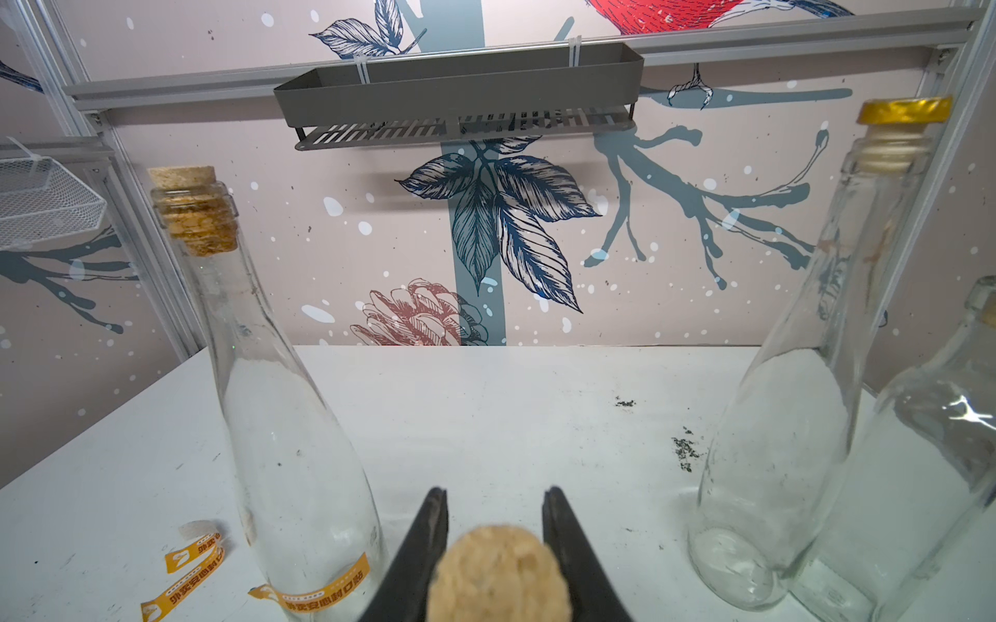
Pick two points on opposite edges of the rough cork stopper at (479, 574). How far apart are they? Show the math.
Physical size ≈ 2.4 cm
Opposite edges: (435, 574), (561, 574)
Size in pixels = 561 − 435 = 126 px
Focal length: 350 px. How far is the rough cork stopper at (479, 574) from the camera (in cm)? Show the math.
Depth = focal length × physical size / size in pixels = 350 × 2.4 / 126 = 6.7 cm
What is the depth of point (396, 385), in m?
0.551
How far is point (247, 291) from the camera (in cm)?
17.2
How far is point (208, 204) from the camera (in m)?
0.153
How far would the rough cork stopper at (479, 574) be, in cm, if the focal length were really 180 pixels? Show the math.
Depth = focal length × physical size / size in pixels = 180 × 2.4 / 126 = 3.4 cm
